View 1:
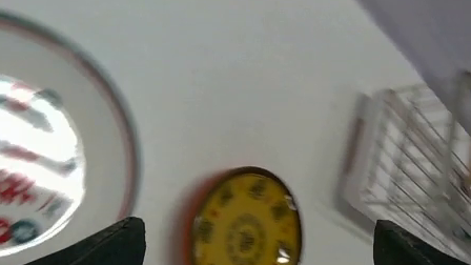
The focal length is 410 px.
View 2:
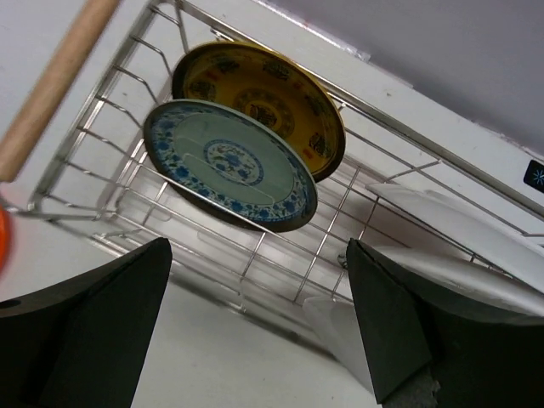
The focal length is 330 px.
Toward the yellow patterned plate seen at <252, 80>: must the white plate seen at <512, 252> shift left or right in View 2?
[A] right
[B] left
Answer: [B]
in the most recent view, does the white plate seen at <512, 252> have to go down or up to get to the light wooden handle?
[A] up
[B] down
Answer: [A]
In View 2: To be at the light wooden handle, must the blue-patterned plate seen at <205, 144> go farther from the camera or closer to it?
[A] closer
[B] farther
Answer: [A]
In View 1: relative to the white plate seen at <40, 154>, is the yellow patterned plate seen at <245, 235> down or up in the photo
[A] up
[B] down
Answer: [B]
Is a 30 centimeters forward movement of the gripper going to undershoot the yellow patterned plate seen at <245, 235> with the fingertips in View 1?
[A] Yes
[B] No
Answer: [B]
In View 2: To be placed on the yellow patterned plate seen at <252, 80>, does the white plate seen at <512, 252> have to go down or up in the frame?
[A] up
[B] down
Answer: [A]
